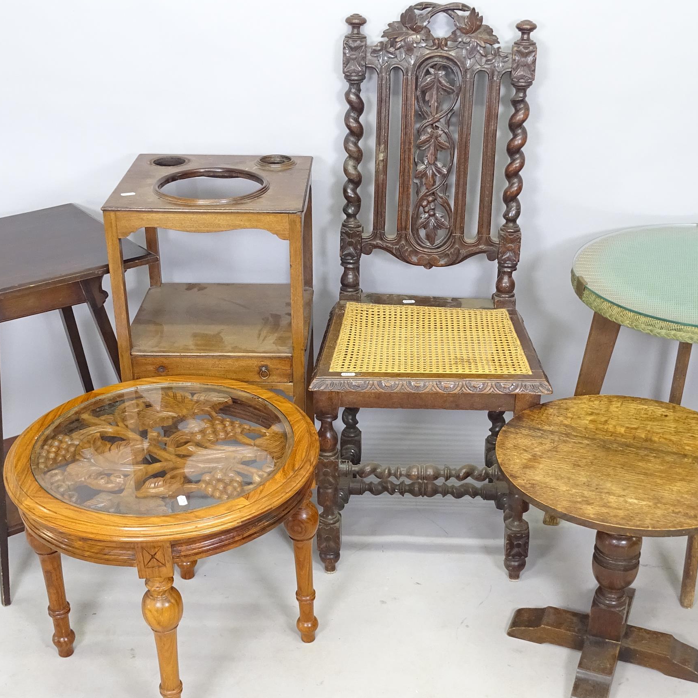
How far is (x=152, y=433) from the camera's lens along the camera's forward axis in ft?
7.25

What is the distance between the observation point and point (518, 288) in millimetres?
3000

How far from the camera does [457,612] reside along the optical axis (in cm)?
248

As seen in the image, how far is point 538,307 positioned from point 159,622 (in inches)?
63.8

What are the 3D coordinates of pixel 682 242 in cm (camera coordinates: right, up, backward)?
(94, 30, -266)

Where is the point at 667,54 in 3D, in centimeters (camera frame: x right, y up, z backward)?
(89, 82, -267)

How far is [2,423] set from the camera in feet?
8.57

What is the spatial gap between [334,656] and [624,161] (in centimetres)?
164

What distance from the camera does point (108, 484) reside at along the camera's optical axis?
2029 millimetres

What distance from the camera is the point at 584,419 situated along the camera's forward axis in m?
2.33

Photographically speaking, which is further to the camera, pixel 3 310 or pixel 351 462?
pixel 351 462

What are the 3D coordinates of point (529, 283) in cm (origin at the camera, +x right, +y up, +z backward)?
(57, 21, -298)

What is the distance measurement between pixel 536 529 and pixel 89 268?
1.52m

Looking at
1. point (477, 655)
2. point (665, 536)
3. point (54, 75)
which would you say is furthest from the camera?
point (54, 75)

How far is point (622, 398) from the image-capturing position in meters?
2.43

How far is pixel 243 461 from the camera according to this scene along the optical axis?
6.92 ft

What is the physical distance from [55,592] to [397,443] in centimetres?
132

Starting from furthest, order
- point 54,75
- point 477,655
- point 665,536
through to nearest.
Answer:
point 54,75, point 477,655, point 665,536

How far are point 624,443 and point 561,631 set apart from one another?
518 millimetres

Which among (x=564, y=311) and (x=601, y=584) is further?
(x=564, y=311)

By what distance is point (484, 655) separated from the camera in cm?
232

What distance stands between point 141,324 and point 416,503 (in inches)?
40.5
